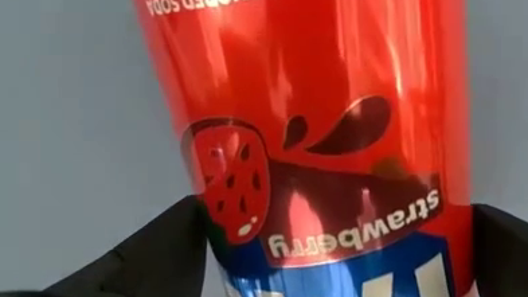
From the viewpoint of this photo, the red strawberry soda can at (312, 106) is 7.2cm away.
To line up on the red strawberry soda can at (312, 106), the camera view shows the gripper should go up.
